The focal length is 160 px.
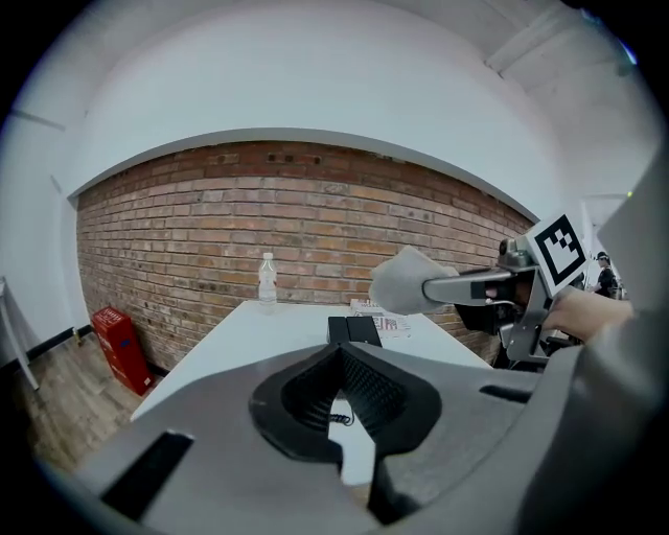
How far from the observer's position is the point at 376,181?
0.636m

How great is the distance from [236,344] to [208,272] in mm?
444

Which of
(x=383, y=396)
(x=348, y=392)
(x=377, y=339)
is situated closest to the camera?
(x=383, y=396)

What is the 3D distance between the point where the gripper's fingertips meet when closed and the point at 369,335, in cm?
27.5

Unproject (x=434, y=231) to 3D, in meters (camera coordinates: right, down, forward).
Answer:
(0.486, -0.177, 0.705)

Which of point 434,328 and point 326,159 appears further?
point 326,159

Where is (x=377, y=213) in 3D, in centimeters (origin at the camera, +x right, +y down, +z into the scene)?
(18.0, -23.4, 66.0)

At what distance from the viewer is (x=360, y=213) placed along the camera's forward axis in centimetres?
65.1

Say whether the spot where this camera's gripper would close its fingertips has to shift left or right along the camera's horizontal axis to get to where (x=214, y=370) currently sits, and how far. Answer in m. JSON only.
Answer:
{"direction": "left", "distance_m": 0.275}

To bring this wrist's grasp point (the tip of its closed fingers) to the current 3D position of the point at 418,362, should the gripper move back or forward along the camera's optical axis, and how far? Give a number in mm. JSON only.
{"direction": "back", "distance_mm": 37}

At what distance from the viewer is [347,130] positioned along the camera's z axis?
457 mm

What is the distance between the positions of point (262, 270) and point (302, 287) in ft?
0.680

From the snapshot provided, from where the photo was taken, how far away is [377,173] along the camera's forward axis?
630 millimetres

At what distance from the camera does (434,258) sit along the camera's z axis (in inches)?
28.65

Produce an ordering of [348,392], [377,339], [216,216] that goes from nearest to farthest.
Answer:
[348,392], [377,339], [216,216]

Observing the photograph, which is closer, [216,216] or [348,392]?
[348,392]

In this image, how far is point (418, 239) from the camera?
70.1 cm

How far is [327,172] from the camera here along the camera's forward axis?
0.608m

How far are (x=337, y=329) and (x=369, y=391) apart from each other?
0.975ft

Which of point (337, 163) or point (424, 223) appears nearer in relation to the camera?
point (337, 163)

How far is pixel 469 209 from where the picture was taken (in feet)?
2.332

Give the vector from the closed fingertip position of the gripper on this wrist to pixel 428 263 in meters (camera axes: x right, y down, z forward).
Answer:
(0.113, -0.057, 0.082)

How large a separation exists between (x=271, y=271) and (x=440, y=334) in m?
0.645

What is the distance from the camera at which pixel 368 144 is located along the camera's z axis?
521 millimetres

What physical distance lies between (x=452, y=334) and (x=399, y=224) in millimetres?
791

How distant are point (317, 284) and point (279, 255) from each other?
0.203 m

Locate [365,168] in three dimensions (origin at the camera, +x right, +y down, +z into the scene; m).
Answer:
(0.125, -0.431, 0.621)
